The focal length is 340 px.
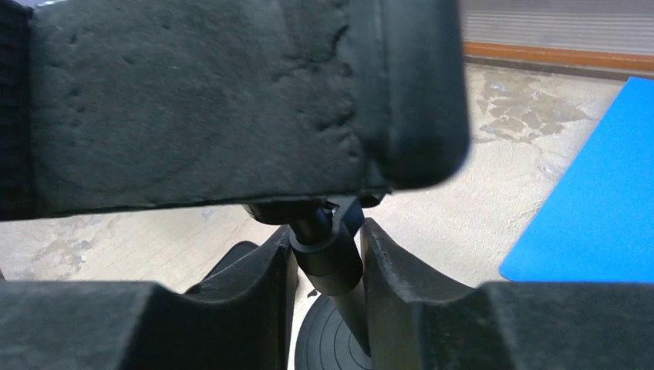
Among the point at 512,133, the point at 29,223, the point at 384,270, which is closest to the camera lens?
the point at 384,270

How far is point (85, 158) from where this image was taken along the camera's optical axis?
5.1 cm

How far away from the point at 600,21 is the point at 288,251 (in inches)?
18.84

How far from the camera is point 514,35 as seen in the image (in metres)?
0.414

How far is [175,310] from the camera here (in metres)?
0.038

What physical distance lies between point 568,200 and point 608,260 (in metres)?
0.049

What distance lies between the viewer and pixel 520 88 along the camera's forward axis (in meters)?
0.349

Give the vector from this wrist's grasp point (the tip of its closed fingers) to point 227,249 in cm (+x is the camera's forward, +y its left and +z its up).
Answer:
(16.4, 9.8, -4.0)

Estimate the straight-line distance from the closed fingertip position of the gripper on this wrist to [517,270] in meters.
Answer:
0.156

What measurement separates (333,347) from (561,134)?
267mm

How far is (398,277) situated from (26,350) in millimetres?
68

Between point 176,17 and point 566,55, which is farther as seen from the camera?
point 566,55

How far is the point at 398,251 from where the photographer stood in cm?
10.4

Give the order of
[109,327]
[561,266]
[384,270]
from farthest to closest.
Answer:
[561,266]
[384,270]
[109,327]

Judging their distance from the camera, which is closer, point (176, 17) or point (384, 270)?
point (176, 17)

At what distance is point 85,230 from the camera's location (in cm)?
39.0

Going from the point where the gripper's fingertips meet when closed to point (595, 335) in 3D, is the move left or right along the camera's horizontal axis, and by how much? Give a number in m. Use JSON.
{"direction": "right", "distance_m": 0.027}

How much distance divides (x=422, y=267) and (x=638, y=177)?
0.824 ft

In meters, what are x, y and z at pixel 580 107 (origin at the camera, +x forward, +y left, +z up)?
(0.312, -0.233, 0.078)

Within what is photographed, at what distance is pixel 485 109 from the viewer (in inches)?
13.52

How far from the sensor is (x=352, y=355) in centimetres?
21.0

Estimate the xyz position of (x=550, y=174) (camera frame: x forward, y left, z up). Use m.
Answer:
(0.273, -0.178, 0.013)

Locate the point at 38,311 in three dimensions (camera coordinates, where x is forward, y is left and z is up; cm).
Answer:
(3.3, 2.9, -1.2)

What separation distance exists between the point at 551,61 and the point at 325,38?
392 millimetres

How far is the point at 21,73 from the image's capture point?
5.4 cm

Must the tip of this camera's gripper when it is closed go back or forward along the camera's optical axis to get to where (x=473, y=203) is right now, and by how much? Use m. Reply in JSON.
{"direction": "forward", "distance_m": 0.125}

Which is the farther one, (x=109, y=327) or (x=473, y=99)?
(x=473, y=99)
